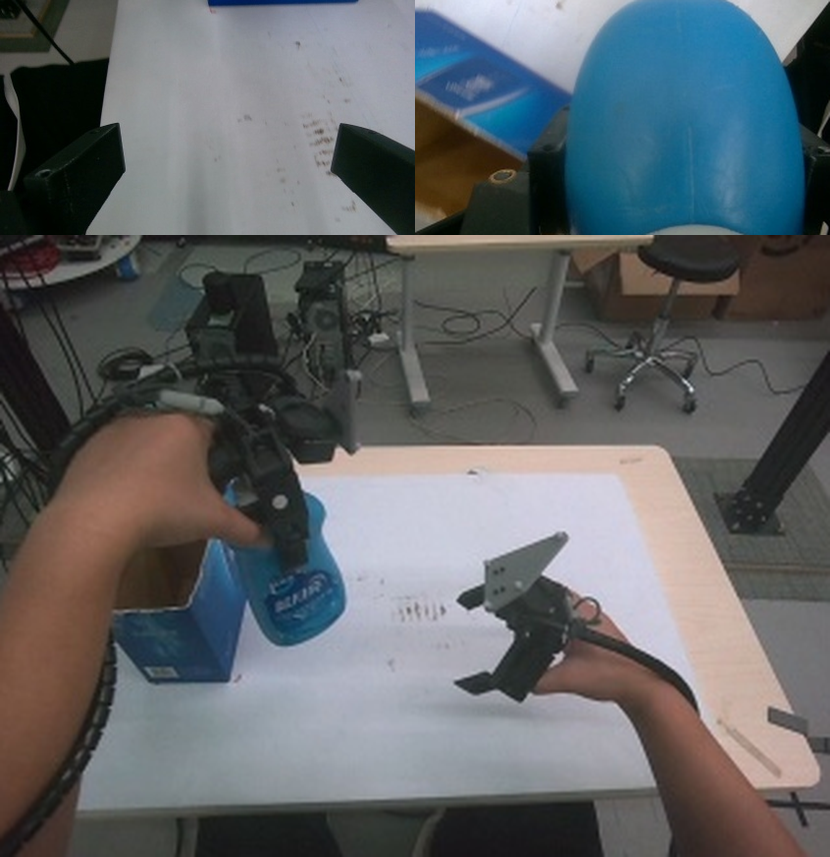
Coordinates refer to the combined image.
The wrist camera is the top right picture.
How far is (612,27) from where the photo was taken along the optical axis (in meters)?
0.08

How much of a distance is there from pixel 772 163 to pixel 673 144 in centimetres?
2.3

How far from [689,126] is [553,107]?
26.0 centimetres

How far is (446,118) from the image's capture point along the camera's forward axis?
0.31 meters

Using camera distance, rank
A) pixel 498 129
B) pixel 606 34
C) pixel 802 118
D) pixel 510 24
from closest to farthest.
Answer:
pixel 606 34, pixel 498 129, pixel 510 24, pixel 802 118

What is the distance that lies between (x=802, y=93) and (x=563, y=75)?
0.38 meters

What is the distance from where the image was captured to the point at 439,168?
11.32 inches

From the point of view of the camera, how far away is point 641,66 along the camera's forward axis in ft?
0.23

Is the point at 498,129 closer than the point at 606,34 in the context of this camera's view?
No

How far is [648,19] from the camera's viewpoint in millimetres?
78

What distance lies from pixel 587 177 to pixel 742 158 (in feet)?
0.12

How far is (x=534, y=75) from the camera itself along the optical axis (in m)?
0.35

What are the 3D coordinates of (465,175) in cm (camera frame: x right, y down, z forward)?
(-15.6, 5.8, 29.8)

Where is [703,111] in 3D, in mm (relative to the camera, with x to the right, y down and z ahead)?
(18, -1, 65)

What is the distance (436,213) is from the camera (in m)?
0.25

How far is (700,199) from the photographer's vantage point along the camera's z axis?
0.196 feet

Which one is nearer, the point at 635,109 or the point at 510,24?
the point at 635,109
